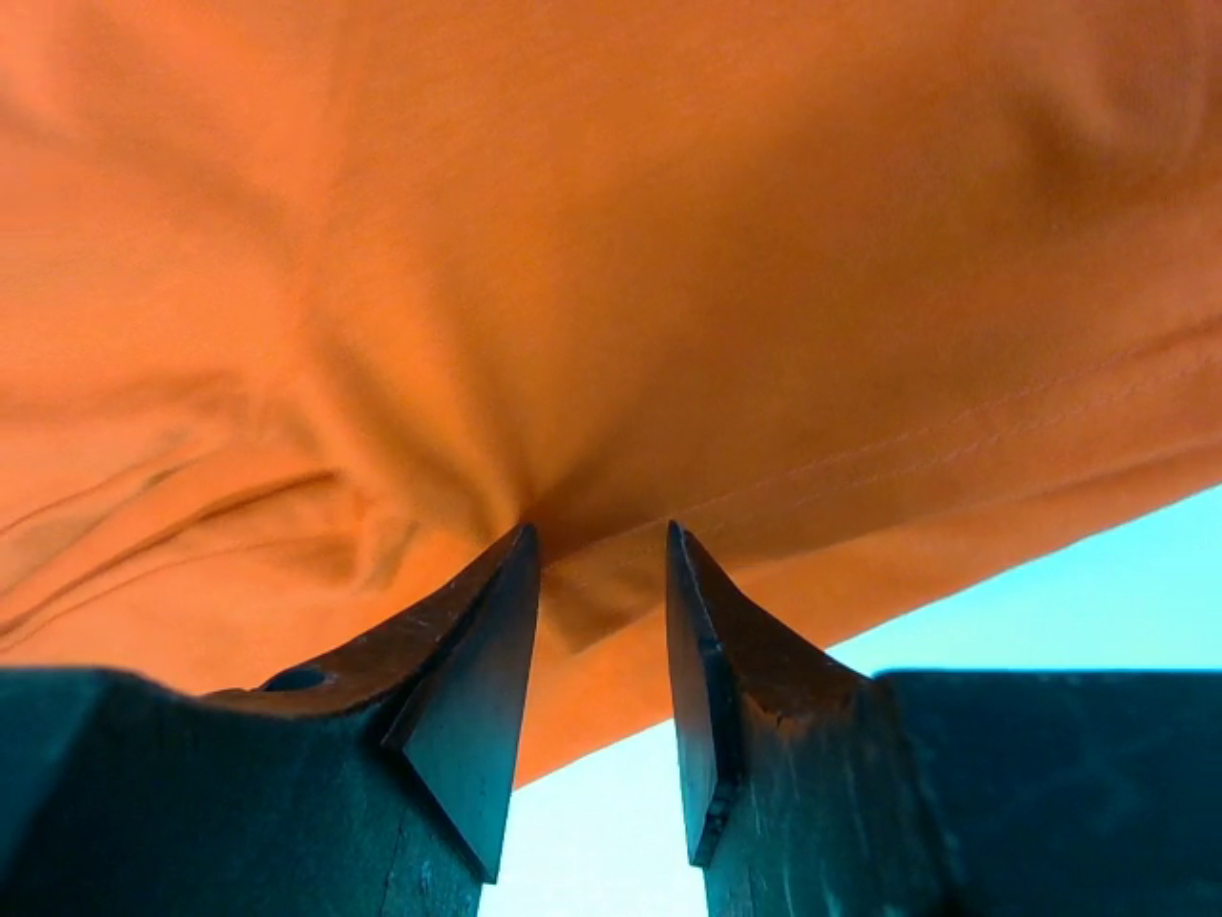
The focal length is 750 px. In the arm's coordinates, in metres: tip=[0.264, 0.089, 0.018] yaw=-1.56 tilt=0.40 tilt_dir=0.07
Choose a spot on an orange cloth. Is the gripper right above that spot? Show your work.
Orange cloth: at (575, 230)
Going straight down, the gripper lands at: (601, 529)
Offset right in the image ≈ -0.003 m
Offset up in the image ≈ 0.060 m
Image right, in the arm's axes = (cos(yaw), sin(yaw)) = (cos(-1.56), sin(-1.56)) = (0.011, -1.000)
Image up, in the arm's axes = (-sin(yaw), cos(yaw)) = (1.000, 0.011)
Move = offset right · image right + offset up · image up = -0.003 · (0.011, -1.000) + 0.060 · (1.000, 0.011) = (0.060, 0.004) m
Target = tip + move = (0.264, 0.089) + (0.060, 0.004) = (0.324, 0.093) m
Distance to move = √(0.060² + 0.004²) = 0.060 m
Lined up (within 0.02 m)? 0.060 ≥ 0.02, so no
